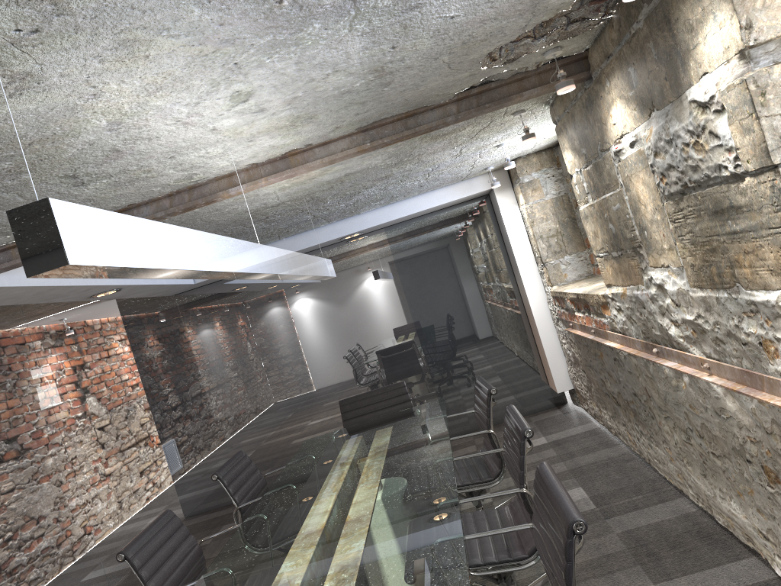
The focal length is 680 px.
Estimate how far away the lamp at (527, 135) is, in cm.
365.6
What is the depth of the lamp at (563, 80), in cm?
268.8
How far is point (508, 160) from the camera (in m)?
4.489
